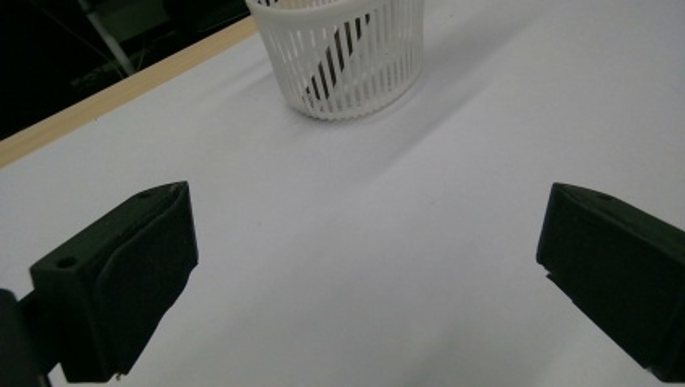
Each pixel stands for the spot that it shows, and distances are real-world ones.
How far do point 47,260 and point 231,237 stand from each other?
6.42 inches

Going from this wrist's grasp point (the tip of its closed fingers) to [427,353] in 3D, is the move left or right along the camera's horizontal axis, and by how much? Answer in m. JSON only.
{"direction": "right", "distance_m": 0.029}

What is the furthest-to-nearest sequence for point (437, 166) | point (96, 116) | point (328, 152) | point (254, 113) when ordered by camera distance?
point (96, 116) → point (254, 113) → point (328, 152) → point (437, 166)

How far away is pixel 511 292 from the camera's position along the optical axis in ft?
0.571

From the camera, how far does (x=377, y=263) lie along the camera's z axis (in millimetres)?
195

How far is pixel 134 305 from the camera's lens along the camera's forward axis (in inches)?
2.69

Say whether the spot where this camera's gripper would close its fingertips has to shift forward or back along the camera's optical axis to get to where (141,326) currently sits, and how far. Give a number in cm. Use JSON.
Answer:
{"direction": "back", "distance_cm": 4.1}

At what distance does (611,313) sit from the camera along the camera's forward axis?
7.3cm

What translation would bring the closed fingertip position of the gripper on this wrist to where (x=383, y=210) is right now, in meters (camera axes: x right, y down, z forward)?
(0.015, 0.008, 0.105)

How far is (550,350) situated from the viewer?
0.156 m

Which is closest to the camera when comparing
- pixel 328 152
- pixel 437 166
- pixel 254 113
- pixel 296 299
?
pixel 296 299

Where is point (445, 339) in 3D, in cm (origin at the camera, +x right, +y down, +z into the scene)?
(4.8, 6.9, 16.5)

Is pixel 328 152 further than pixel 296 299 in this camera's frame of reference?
Yes

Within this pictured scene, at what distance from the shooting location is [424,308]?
175mm

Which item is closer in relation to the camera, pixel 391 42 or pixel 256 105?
pixel 391 42

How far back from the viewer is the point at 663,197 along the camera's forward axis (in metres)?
0.195

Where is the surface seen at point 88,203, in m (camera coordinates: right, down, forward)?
(-0.191, 0.008, 0.261)

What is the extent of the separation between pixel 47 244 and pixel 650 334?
316mm

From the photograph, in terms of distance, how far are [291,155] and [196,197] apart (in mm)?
73

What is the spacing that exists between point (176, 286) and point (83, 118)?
0.393m

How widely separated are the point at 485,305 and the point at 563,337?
3.5 cm

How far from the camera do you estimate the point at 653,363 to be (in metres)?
0.065

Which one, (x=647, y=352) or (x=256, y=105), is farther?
(x=256, y=105)

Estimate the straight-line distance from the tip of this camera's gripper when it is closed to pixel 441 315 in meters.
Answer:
0.092

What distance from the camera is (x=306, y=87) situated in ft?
0.851

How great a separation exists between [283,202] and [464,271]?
0.119 m

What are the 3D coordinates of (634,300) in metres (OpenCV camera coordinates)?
(0.057, 0.021, 0.068)
